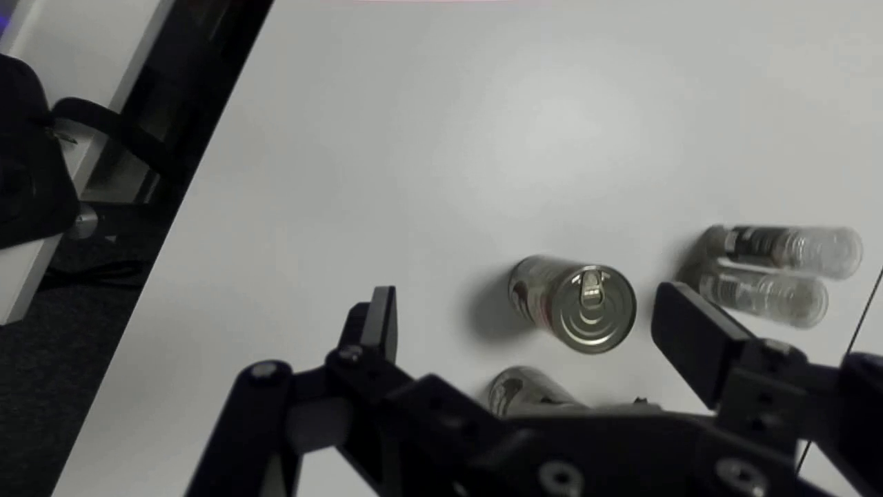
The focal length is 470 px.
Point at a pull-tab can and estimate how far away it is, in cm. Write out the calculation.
Pixel: (593, 311)
Endpoints: (564, 343), (578, 263)
Size in pixels = √((578 - 564)² + (343 - 263)²) = 81 px
Physical size ≈ 6.6 cm
Distance = focal length × physical size / size in pixels = 470 × 6.6 / 81 = 38.3 cm
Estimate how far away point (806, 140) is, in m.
0.533
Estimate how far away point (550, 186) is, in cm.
48.1
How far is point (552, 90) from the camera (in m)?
0.474
